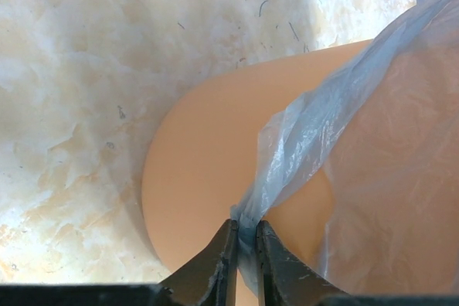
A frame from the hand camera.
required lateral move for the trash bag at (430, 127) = right
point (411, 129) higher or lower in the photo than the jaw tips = higher
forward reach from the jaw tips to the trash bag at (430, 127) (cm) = 2.6
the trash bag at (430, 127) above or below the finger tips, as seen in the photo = above
